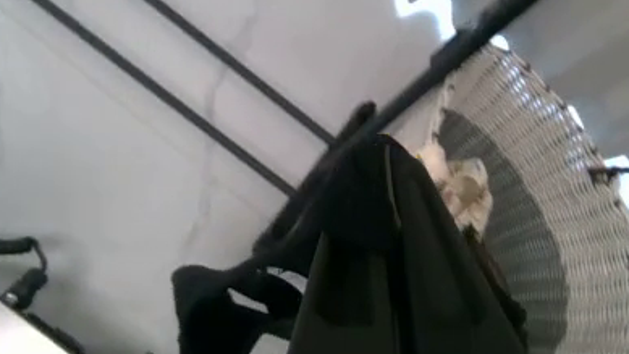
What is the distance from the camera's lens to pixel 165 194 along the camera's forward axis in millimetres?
938

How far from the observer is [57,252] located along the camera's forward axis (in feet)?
2.81

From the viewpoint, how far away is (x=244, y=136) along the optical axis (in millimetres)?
1021

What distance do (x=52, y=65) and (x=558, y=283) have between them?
0.92 m

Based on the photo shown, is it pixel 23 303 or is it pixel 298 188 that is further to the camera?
pixel 298 188

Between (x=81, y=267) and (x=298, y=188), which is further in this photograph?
(x=298, y=188)

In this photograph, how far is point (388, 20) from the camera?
122.6 cm

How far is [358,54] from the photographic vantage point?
1168 mm

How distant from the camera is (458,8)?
4.215ft

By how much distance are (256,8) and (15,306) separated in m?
0.75

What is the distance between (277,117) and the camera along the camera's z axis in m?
1.06

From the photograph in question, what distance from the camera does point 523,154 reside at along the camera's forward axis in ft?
2.62

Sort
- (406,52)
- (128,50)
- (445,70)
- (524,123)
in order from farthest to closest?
(406,52) → (128,50) → (524,123) → (445,70)

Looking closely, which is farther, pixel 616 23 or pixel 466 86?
pixel 616 23

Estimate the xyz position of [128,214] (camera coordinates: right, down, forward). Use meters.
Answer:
(-0.316, 0.063, 0.909)

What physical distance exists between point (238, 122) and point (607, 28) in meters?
0.82

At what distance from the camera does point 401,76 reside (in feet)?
3.91

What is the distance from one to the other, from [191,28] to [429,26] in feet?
1.87

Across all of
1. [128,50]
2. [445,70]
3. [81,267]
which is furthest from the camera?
[128,50]

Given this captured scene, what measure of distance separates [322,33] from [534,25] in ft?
1.70

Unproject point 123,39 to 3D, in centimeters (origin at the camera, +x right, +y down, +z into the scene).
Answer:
(-35.4, -25.7, 99.0)

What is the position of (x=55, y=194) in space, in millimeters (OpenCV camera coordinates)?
(-424, 29, 877)

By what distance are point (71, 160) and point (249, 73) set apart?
1.212 ft
